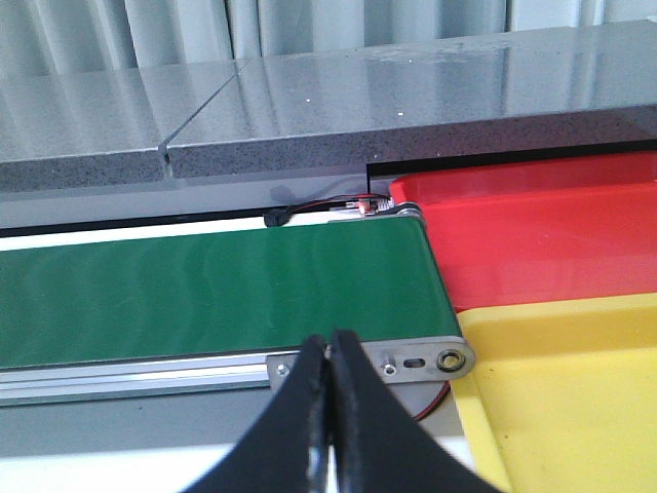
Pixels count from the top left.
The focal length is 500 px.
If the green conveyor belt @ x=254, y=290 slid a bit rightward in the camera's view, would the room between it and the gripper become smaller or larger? Smaller
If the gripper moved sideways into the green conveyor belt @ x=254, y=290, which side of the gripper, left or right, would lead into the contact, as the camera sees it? Left
